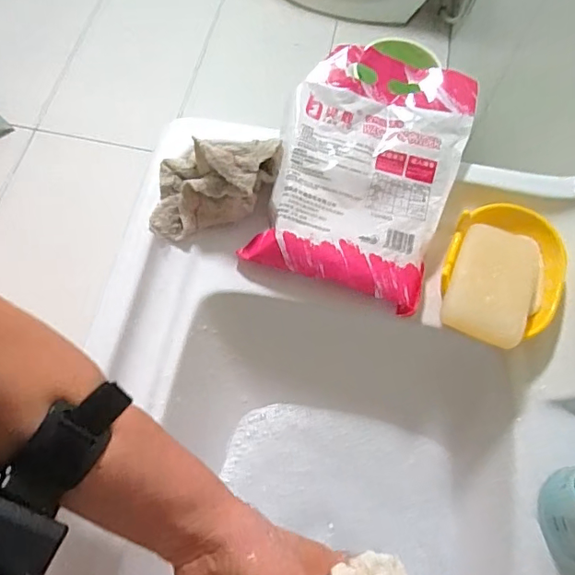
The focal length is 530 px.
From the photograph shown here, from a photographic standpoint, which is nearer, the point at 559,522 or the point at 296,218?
the point at 559,522

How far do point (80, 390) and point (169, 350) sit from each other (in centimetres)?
16.2

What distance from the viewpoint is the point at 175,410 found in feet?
1.462

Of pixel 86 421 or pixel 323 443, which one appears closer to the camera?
pixel 86 421

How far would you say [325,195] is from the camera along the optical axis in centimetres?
48.1

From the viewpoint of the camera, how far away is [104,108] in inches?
86.35

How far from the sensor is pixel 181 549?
314 mm

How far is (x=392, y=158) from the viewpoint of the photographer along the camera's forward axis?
0.495 meters

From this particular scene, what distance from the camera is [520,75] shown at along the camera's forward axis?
1393 mm

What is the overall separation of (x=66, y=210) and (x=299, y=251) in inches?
61.26

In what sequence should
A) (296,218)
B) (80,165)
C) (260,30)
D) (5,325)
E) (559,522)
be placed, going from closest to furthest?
1. (5,325)
2. (559,522)
3. (296,218)
4. (80,165)
5. (260,30)

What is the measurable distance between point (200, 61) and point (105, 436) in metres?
2.093

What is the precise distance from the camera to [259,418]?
0.523 metres

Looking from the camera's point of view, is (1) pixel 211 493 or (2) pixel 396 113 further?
(2) pixel 396 113

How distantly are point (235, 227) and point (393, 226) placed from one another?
5.81 inches

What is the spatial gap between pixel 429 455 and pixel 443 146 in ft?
0.971

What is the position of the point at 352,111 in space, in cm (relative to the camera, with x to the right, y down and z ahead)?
(6.3, -17.0, 50.6)

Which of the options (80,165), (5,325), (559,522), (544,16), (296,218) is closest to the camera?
(5,325)

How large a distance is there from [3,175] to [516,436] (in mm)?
1719

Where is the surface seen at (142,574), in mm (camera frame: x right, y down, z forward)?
(-123, 244, 447)

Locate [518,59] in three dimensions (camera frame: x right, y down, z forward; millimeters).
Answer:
(620, -612, 1412)

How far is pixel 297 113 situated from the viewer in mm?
503

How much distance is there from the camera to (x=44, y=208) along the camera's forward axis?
1.784m
